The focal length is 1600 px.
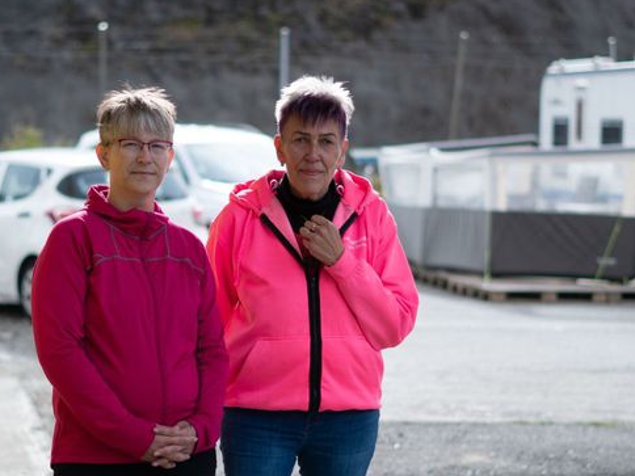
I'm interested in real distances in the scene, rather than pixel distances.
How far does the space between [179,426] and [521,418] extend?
6.36m

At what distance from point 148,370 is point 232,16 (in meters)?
53.9

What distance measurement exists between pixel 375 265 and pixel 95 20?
172ft

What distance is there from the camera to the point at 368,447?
4384 mm

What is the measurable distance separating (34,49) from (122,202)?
51555 mm

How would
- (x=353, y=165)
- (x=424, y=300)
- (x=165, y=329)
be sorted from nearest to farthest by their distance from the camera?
(x=165, y=329), (x=424, y=300), (x=353, y=165)

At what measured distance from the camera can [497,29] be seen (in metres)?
58.5

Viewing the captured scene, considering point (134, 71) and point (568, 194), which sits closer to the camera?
point (568, 194)

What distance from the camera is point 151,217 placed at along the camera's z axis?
401 centimetres

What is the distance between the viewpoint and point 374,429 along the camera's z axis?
4.40 metres

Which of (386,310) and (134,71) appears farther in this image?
(134,71)

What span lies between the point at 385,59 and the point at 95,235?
52.1 m

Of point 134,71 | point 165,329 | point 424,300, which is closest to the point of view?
point 165,329

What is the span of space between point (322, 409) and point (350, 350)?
0.18 metres

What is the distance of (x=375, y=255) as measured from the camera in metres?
4.42

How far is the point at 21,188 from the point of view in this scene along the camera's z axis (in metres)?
15.2

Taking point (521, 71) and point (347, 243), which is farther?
point (521, 71)

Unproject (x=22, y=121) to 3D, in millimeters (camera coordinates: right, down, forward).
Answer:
(-9637, -3823, 52041)

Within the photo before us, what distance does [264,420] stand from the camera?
4282 mm

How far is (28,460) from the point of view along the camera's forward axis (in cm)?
834

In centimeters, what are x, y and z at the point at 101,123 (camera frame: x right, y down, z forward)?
(-55, -29, 409)

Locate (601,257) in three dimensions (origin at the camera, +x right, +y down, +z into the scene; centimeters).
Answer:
(331, 23, 1874)

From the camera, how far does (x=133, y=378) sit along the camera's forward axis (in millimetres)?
3889
